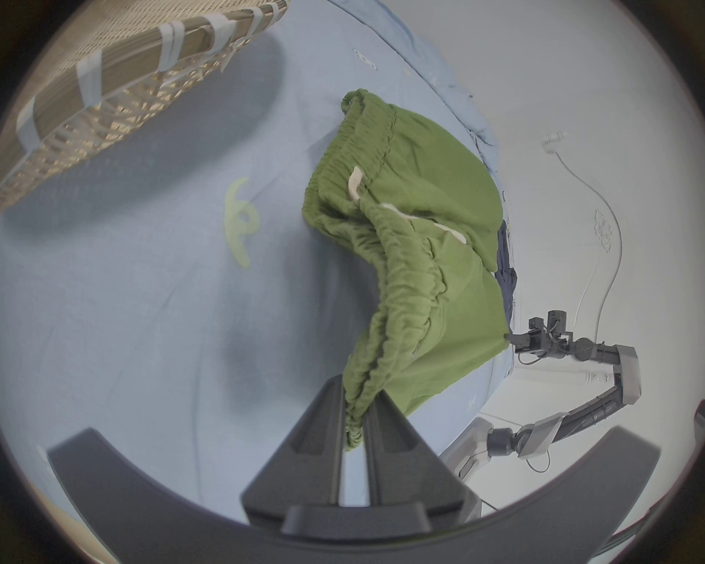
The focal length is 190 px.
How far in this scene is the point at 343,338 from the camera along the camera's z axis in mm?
142

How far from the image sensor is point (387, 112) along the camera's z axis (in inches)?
4.49

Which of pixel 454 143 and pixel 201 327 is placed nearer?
pixel 201 327

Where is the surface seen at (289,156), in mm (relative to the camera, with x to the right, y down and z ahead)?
(-48, -91, 118)

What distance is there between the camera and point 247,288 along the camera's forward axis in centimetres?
10.0

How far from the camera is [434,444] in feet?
0.774

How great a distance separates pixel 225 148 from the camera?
0.293 ft

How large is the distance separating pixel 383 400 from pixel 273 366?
0.070m

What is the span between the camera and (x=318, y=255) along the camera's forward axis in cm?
13.2

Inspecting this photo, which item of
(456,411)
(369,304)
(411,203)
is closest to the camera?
(411,203)

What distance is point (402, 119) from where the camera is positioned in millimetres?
119

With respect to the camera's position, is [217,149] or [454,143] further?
[454,143]

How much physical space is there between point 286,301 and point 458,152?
20.8cm

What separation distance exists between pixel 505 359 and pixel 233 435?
3.005ft

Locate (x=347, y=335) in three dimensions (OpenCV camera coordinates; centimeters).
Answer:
(-0.7, 4.1, 14.4)

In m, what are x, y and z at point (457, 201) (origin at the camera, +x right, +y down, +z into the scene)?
(0.103, -0.081, 0.169)

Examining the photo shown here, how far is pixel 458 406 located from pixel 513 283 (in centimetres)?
55.1

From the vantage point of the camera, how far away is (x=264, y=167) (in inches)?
4.20

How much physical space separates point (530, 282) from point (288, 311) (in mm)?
1129

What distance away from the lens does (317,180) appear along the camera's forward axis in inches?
4.74

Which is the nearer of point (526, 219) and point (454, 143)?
point (454, 143)

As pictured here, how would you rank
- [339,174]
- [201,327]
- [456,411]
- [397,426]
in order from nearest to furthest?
[397,426]
[201,327]
[339,174]
[456,411]

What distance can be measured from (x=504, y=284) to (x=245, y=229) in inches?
27.26
